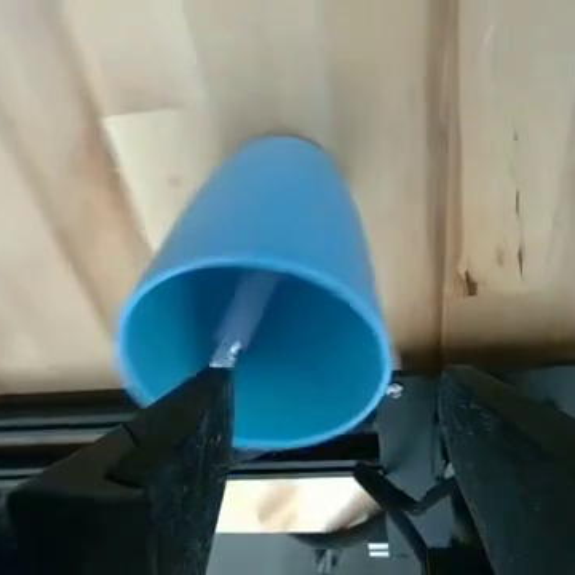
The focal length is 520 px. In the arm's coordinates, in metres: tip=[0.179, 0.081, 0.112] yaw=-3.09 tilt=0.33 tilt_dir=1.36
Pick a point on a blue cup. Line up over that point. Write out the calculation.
Blue cup: at (269, 221)
Where the gripper would land: (347, 238)
Error right in the picture ≈ -0.020 m
Error up in the picture ≈ 0.014 m
Picture right, in the arm's axes = (cos(yaw), sin(yaw)) = (cos(-3.09), sin(-3.09)) = (-0.999, -0.052)
Picture up, in the arm's axes = (-sin(yaw), cos(yaw)) = (0.052, -0.999)
Move = error right × picture right + error up × picture up = -0.020 × (-0.999, -0.052) + 0.014 × (0.052, -0.999) = (0.021, -0.013) m
Target = tip + move = (0.179, 0.081) + (0.021, -0.013) = (0.200, 0.068) m
Length of the move = √(0.021² + (-0.013)²) = 0.025 m
Lined up before moving (within 0.02 m)? 0.025 ≥ 0.02, so no
